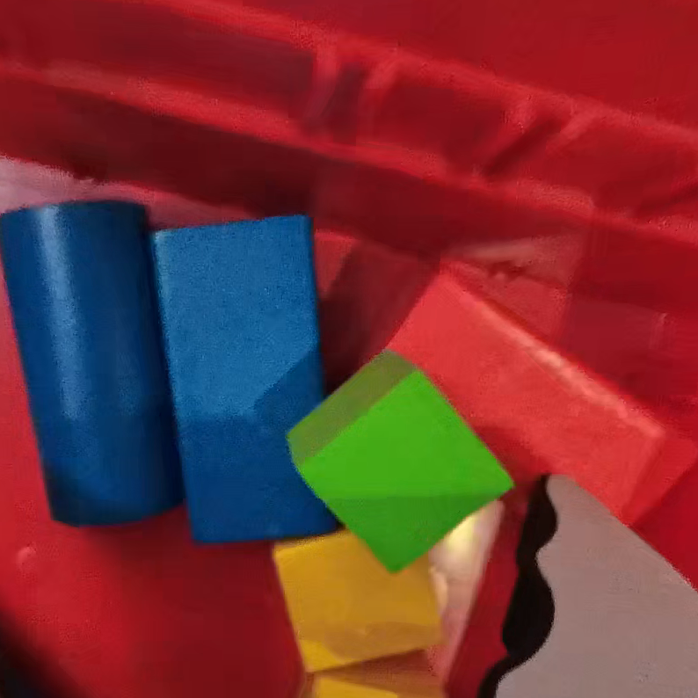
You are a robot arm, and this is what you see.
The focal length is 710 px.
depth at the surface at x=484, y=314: 13.8 cm.
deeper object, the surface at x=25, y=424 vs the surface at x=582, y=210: The surface at x=25, y=424.
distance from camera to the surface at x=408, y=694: 14.1 cm.
